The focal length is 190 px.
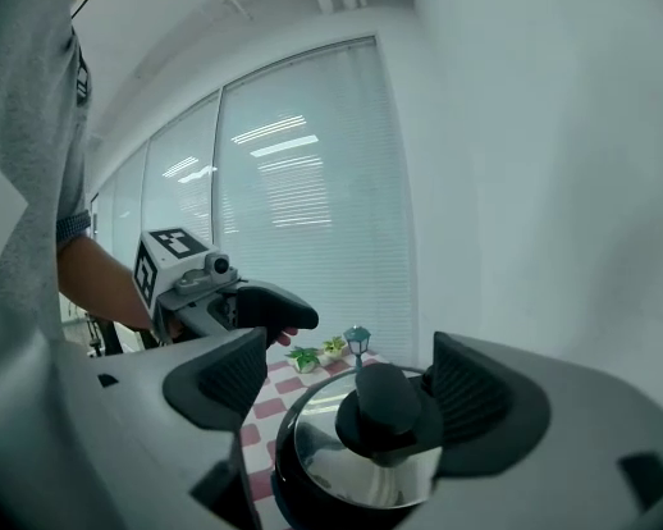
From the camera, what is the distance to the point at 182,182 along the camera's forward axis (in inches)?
44.06

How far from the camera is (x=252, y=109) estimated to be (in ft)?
2.954

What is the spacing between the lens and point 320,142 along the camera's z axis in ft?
2.648

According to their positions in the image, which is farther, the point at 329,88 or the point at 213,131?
the point at 213,131

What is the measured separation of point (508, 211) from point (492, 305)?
1.214 ft

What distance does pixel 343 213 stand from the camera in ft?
2.673

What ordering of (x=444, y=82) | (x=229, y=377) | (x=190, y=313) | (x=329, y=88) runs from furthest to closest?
(x=329, y=88)
(x=444, y=82)
(x=190, y=313)
(x=229, y=377)

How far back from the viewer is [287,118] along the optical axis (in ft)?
2.767

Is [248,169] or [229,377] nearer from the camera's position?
[229,377]

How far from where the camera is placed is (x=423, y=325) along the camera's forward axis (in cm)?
74.8

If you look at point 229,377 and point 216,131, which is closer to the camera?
point 229,377

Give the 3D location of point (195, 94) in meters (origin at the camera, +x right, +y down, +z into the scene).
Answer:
(-1.107, -1.291, 1.012)

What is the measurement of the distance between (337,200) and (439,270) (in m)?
0.519

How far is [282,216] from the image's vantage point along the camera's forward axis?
90.7cm

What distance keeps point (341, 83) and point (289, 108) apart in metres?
0.300

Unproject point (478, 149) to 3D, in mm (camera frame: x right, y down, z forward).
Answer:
(572, -440, 558)

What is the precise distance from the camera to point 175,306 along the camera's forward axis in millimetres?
148

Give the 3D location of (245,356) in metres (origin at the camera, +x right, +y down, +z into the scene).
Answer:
(-0.035, 0.038, 0.074)

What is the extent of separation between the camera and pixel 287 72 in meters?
0.814

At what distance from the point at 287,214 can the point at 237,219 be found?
1.039 feet

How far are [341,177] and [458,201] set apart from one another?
1.654 ft

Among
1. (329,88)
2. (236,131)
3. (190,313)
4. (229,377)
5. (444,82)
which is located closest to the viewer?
(229,377)

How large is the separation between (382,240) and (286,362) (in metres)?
0.605
